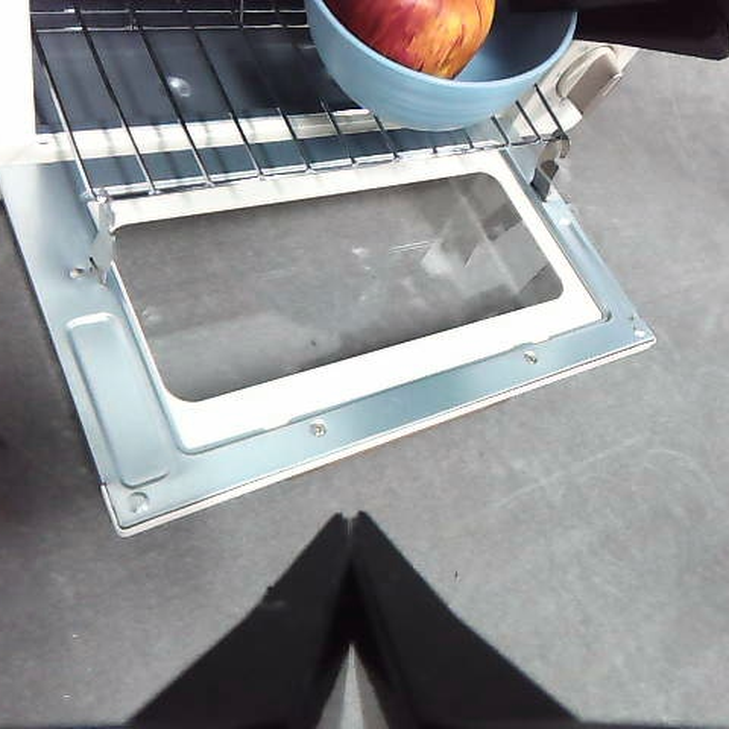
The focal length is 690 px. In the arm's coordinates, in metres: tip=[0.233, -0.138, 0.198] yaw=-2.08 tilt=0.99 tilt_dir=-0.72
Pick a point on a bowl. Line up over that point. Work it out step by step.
Bowl: pixel (439, 91)
Going straight down, the gripper lands at: (214, 693)
Error right in the picture: about 0.050 m
Error up in the picture: about 0.206 m
Picture right, in the arm's axes = (cos(yaw), sin(yaw)) = (cos(-2.08), sin(-2.08)) = (-0.487, -0.873)
Picture up, in the arm's axes = (-sin(yaw), cos(yaw)) = (0.873, -0.487)
Move = error right * picture right + error up * picture up = 0.050 * (-0.487, -0.873) + 0.206 * (0.873, -0.487) = (0.155, -0.144) m
New position = tip + move = (0.233, -0.138) + (0.155, -0.144) = (0.388, -0.282) m
Distance to move = sqrt(0.155^2 + (-0.144)^2) = 0.212 m
Lined up before the move (within 0.02 m)? 0.212 >= 0.02, so no
